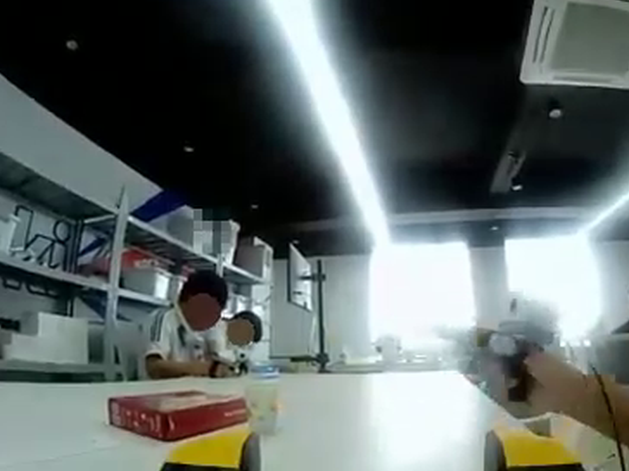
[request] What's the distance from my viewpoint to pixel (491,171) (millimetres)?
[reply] 3632
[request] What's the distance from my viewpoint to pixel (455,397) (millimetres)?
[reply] 919
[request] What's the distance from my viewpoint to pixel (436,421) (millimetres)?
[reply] 624
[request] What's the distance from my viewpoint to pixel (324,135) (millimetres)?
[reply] 3321
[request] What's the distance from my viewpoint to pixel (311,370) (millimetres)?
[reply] 2346
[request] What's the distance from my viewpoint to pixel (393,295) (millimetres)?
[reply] 4858
